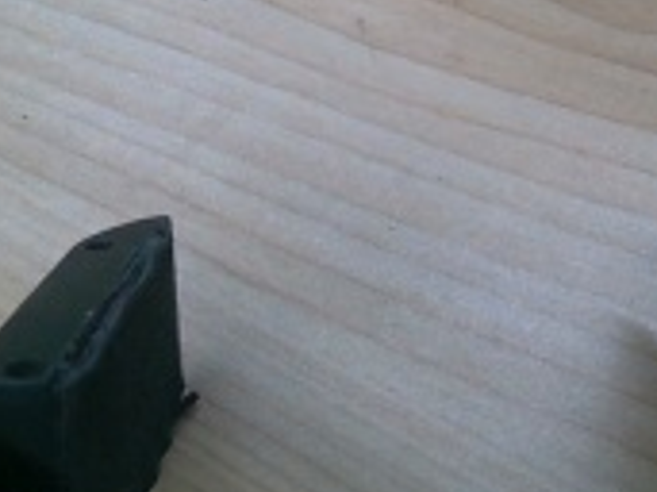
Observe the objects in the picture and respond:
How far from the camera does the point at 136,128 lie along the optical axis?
127 mm

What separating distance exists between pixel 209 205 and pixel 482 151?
0.133ft

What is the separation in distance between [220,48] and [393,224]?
4.2 cm

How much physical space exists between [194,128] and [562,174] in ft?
0.181

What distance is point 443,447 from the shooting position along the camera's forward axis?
0.102m

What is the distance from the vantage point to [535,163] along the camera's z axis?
4.77 inches

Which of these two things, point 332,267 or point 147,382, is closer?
point 147,382

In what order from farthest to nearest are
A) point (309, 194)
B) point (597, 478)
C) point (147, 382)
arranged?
point (309, 194) → point (597, 478) → point (147, 382)

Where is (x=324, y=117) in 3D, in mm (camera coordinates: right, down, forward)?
(0, -20, 126)

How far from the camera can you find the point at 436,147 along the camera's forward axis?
123mm

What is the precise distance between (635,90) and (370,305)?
0.055 m

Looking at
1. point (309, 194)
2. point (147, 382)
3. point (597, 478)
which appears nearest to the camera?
point (147, 382)

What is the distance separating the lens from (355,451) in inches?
4.04

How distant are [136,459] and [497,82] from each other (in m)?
0.081

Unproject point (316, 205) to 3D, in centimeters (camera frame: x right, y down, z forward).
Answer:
(-0.1, -0.6, 11.9)

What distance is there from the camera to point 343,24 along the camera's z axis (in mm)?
135

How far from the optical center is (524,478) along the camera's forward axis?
100mm

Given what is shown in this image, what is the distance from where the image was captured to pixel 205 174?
122 millimetres

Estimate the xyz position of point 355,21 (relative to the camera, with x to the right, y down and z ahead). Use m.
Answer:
(0.005, -0.037, 0.135)

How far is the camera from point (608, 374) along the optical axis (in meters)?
0.106
